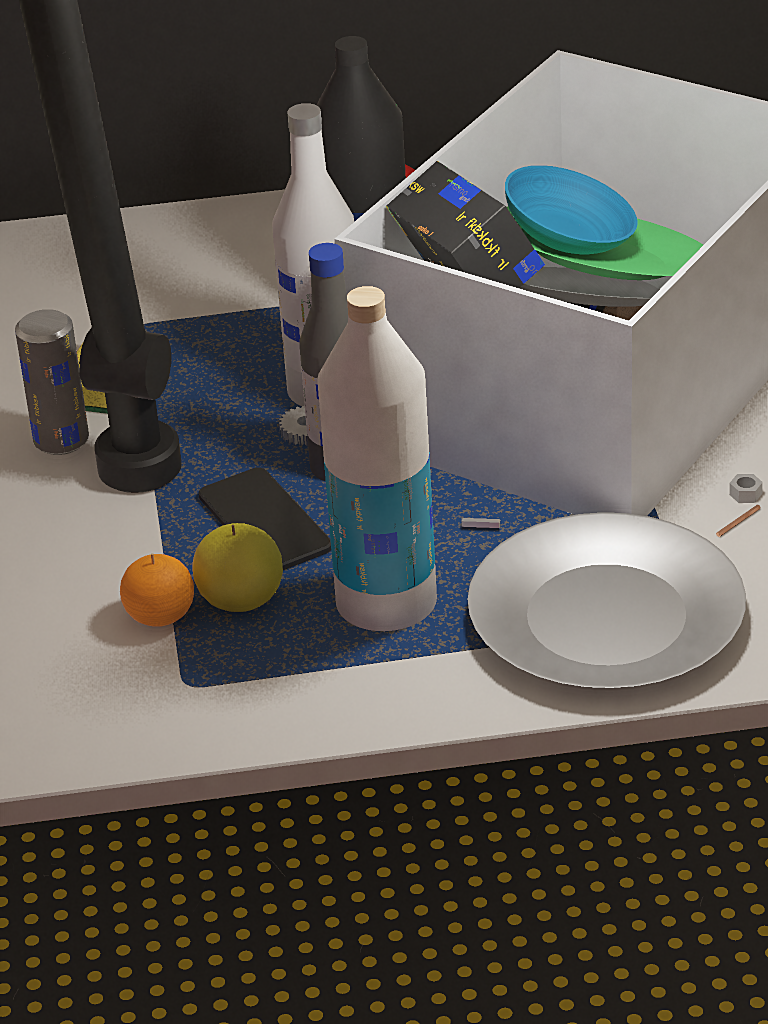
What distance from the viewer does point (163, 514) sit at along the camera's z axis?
2.43 meters

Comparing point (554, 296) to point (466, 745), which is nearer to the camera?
point (466, 745)

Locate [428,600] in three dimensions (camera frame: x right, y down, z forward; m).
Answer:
(0.038, 0.076, 2.286)

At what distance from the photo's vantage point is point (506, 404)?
2368 millimetres

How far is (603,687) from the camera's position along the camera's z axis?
7.131 feet

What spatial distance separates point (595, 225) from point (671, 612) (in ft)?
1.39

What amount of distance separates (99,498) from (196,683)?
286 millimetres

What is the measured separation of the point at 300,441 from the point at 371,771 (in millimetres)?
435

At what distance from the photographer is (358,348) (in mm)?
2134

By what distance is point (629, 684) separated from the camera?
217.5 cm

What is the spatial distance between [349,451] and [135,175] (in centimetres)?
85.8

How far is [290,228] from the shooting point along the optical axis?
243.8 cm

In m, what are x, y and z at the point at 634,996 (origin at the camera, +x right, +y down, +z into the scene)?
(0.265, 0.512, 2.821)

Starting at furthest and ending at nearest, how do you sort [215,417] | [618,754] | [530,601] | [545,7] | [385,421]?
1. [618,754]
2. [545,7]
3. [215,417]
4. [530,601]
5. [385,421]

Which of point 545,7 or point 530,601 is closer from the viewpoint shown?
point 530,601

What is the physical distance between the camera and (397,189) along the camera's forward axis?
2437mm

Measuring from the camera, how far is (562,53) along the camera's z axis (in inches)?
103.51
